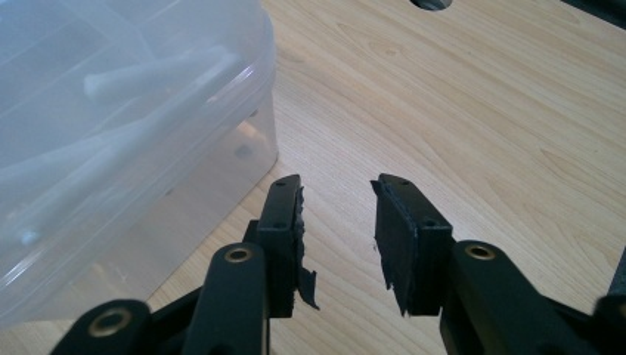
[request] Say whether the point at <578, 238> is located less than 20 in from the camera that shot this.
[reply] Yes.
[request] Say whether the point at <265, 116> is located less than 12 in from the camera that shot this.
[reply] Yes.
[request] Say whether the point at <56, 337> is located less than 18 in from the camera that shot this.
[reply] Yes.
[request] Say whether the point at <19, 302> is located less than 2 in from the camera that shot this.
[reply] No.
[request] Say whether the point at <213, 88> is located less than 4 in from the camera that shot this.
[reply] No.
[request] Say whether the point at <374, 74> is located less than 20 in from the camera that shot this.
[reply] Yes.
